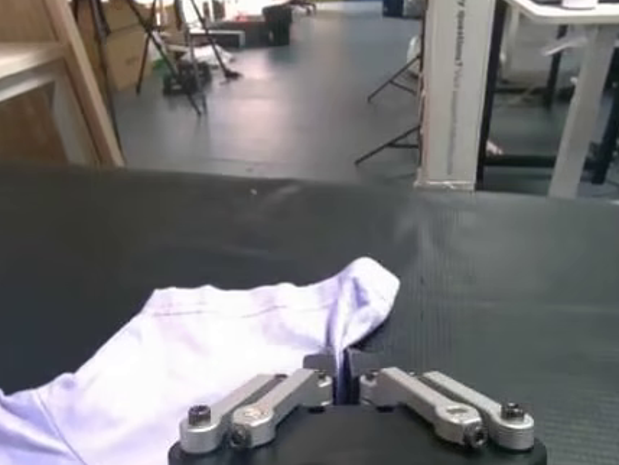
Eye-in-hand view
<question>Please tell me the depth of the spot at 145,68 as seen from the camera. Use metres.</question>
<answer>3.832</answer>
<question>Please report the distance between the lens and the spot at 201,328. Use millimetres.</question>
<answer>255</answer>
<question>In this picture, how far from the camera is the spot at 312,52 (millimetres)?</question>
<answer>4431</answer>
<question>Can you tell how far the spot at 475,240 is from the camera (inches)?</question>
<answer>12.1</answer>
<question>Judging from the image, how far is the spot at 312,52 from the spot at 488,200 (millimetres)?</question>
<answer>4392</answer>
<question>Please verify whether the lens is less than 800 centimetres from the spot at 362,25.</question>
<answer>Yes.</answer>
